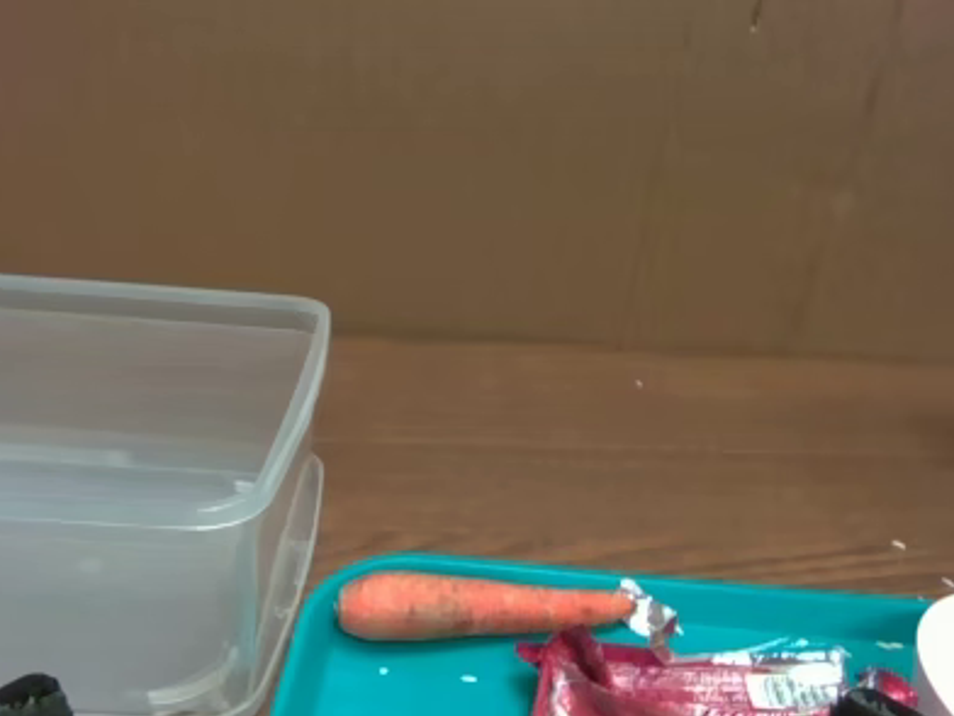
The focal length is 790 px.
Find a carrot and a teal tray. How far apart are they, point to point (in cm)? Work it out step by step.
Carrot: pixel (393, 605), depth ≈ 32.1 cm
Teal tray: pixel (371, 695), depth ≈ 30.7 cm
Gap in the image plane ≈ 3.3 cm
Depth gap = 32.1 − 30.7 = 1.4 cm
Total distance = √(gap in the image plane² + depth gap²) = √(3.3² + 1.4²) = 3.6 cm
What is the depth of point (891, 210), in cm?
59.9
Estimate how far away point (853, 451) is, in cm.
51.9
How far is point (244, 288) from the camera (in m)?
0.601
